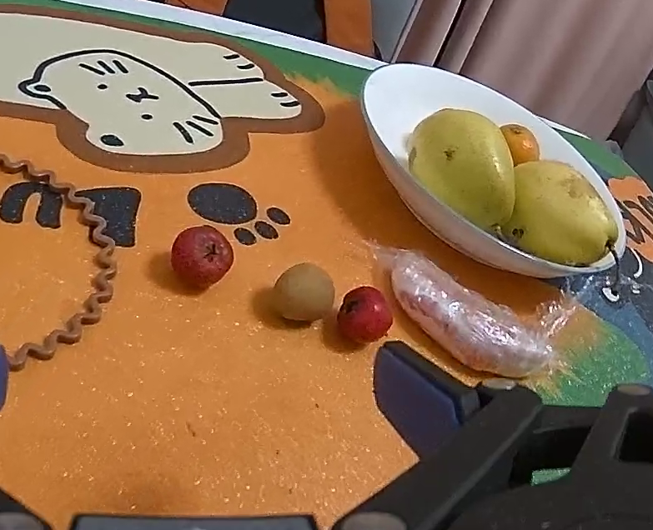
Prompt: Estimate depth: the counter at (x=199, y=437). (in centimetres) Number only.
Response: 22.1

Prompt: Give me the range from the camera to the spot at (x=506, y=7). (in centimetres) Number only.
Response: 161.2

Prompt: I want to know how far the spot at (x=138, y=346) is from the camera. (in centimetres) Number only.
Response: 23.7

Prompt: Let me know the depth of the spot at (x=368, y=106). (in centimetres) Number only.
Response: 36.7

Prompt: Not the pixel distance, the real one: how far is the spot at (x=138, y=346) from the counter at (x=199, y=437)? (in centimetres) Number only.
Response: 4.6

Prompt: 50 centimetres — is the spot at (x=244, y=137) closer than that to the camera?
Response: yes

